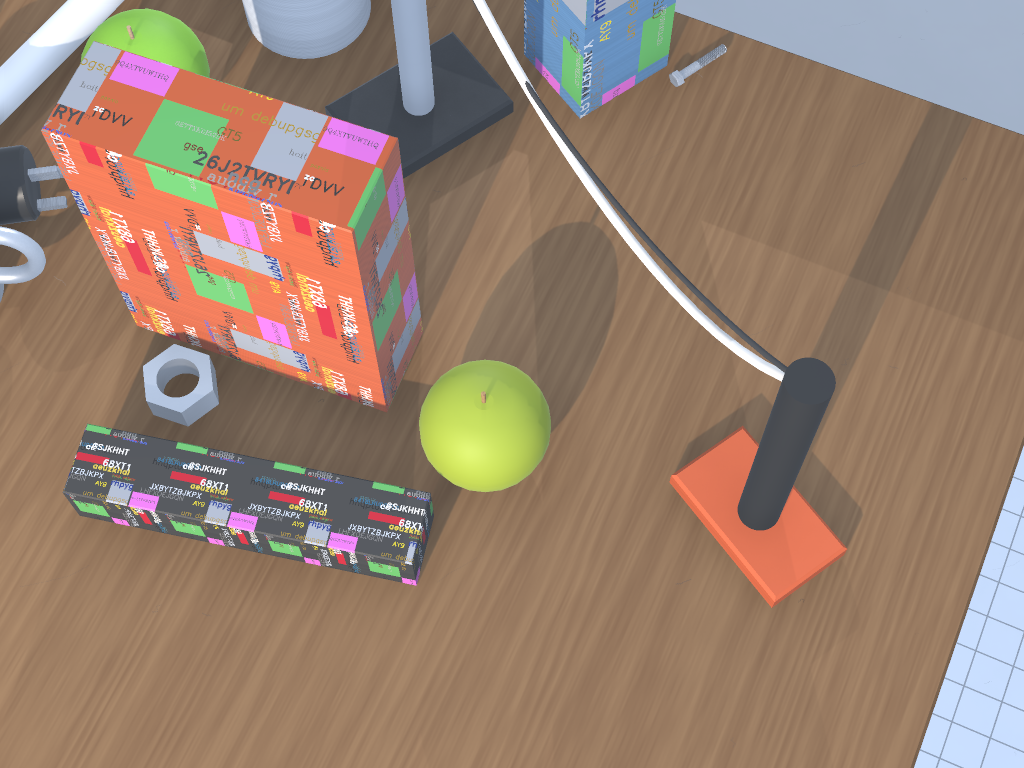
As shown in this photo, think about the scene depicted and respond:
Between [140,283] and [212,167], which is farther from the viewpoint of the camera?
[140,283]

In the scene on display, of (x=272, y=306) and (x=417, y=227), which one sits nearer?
(x=272, y=306)

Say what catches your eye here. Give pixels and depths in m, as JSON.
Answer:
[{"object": "box", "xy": [251, 503], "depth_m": 0.864}]

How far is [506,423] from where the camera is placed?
85.4 centimetres

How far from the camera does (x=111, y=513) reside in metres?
0.88

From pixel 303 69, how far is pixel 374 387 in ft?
0.82

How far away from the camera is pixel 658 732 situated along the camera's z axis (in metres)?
0.85

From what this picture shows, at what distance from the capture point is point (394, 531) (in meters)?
0.86

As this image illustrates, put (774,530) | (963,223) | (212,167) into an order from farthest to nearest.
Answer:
(963,223) → (774,530) → (212,167)

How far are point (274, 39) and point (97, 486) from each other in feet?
1.06

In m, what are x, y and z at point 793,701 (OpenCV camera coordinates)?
(0.151, 0.171, 0.856)

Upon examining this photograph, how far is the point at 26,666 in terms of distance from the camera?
867 mm

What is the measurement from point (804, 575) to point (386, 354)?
0.850ft

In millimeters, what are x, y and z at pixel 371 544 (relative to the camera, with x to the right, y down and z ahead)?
(-75, 86, 854)

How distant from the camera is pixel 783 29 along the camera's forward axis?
1579 mm

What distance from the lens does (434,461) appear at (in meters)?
0.87

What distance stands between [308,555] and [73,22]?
1.286 feet

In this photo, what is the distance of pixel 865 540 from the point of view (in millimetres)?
894
